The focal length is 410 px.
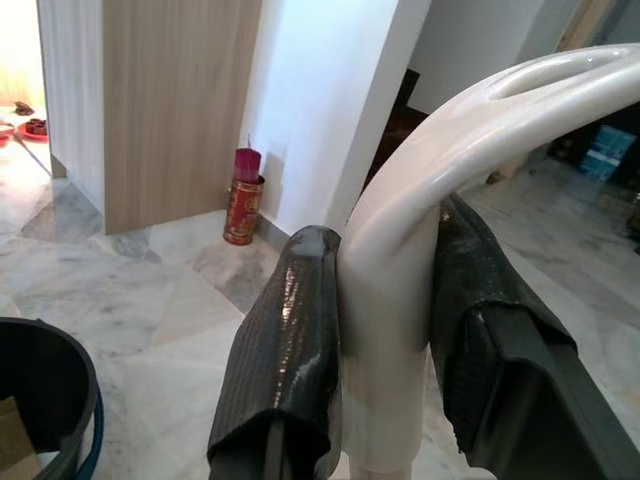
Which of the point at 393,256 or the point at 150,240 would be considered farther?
the point at 150,240

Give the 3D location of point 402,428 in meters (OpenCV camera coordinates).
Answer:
(0.020, 0.047, 0.096)

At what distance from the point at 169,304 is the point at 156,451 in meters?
0.36

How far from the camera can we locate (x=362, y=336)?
7.9 cm

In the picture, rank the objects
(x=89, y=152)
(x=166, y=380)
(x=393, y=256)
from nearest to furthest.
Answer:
(x=393, y=256) → (x=166, y=380) → (x=89, y=152)

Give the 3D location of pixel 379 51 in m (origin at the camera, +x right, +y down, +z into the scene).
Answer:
(0.147, -0.454, 0.997)

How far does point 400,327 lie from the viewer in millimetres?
77

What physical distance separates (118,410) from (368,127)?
0.91 meters

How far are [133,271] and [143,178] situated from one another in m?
0.28

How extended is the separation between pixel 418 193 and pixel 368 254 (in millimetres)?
13

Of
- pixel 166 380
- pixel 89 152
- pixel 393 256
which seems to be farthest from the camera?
pixel 89 152

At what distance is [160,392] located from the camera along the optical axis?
33.66 inches

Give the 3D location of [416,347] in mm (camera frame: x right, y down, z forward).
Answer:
(20, 24, 82)

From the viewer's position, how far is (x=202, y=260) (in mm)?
1214

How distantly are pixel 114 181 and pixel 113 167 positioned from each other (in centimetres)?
4.4

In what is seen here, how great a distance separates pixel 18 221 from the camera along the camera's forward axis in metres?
1.14

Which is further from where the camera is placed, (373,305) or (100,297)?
(100,297)

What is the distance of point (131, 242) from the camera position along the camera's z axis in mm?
1195

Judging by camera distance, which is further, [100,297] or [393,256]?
[100,297]

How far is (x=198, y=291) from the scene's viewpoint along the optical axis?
3.614 ft

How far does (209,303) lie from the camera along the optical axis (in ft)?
3.53

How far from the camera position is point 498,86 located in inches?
2.80

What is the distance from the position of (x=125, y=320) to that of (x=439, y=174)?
104.4 centimetres
